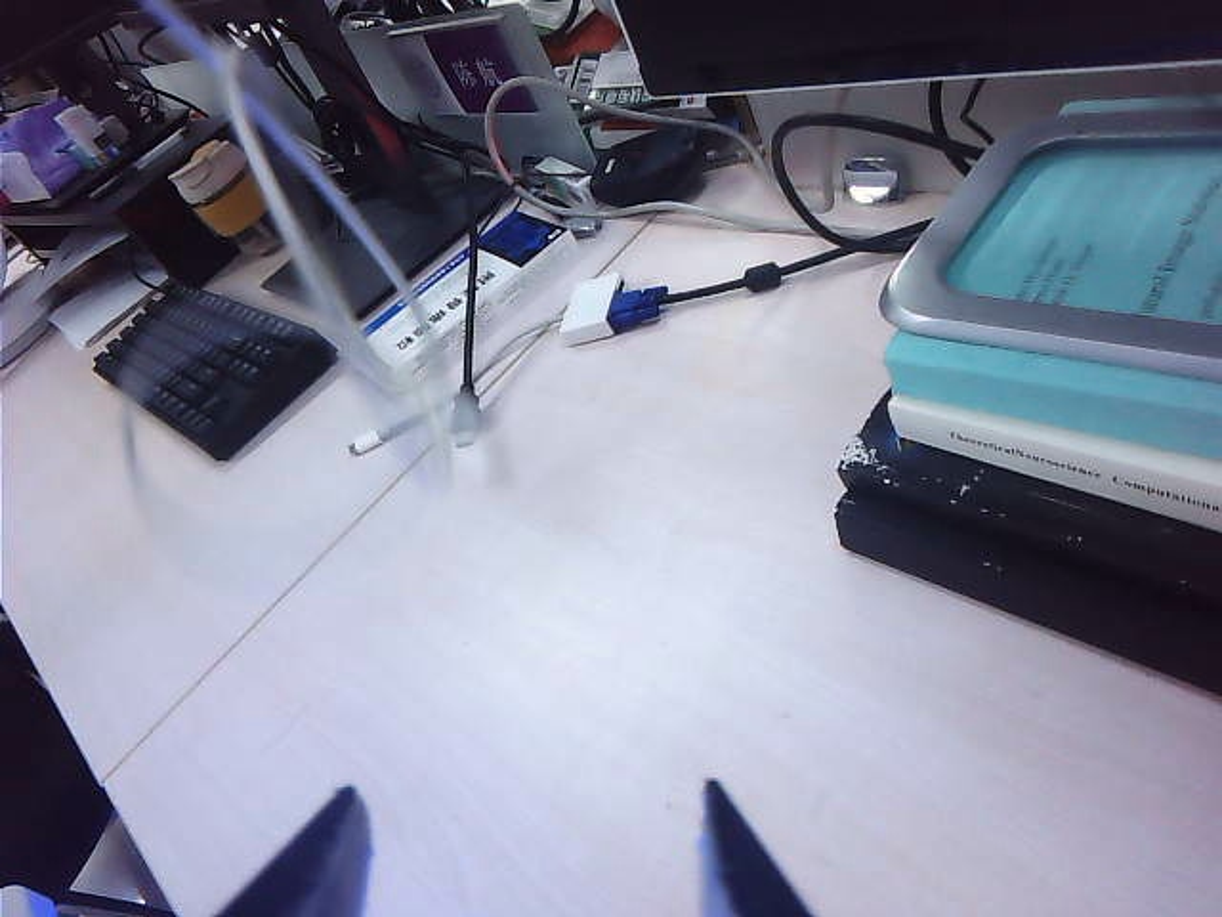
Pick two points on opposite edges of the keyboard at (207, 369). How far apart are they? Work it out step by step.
True size ≈ 13.6 cm
Edges: (168, 423), (253, 308)
Size in the image = √((253 - 168)² + (423 - 308)²) = 143 px
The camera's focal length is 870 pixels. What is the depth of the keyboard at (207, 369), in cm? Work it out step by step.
Distance = focal length · true size / size in the image = 870 · 13.6 / 143 = 82.7 cm
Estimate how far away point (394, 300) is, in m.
0.795
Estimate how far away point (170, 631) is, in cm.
59.1
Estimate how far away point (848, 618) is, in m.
0.387
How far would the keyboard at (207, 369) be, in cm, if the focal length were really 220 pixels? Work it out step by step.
Distance = focal length · true size / size in the image = 220 · 13.6 / 143 = 20.9 cm
